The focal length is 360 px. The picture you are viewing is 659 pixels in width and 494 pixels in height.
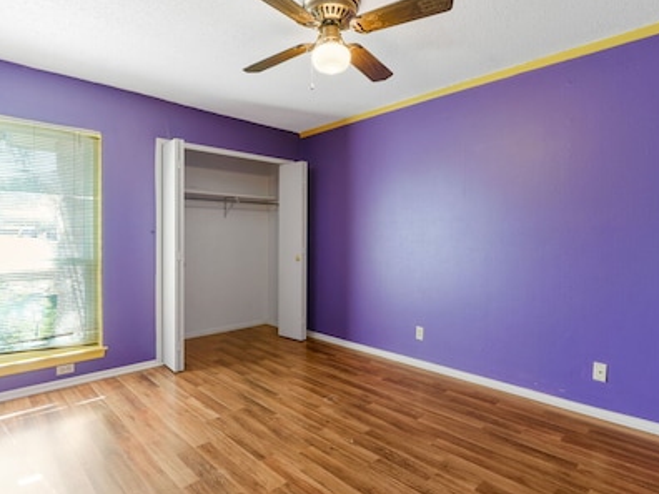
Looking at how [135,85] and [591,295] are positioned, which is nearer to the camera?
[591,295]

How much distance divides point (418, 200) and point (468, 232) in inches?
23.0

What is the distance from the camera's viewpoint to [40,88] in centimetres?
285

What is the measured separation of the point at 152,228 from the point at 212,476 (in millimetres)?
2323

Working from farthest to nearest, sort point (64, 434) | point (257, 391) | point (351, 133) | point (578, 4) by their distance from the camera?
point (351, 133), point (257, 391), point (64, 434), point (578, 4)

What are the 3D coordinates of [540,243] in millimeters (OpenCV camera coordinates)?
(1584, -38, 2721)

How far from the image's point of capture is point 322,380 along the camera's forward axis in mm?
3185

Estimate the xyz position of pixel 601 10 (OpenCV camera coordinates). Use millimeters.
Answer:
(1584, -1386, 2032)

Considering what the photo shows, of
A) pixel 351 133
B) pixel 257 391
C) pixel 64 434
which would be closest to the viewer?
pixel 64 434

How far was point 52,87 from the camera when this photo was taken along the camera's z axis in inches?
114

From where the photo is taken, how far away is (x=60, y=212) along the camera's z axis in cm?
303

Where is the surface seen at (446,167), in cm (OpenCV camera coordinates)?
(106, -74, 324)

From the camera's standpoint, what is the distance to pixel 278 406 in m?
2.68

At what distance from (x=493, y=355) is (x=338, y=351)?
1.61m

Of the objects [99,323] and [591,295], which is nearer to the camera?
[591,295]

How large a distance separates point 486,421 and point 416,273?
1.39m

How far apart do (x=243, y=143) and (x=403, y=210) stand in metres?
1.97

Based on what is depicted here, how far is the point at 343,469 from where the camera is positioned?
1.98 meters

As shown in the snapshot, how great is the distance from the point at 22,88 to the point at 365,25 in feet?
9.02

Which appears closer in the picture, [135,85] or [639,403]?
[639,403]

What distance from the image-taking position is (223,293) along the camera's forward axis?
4786 mm

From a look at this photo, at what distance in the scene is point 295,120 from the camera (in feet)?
13.5

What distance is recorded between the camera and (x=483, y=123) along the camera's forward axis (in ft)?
9.78
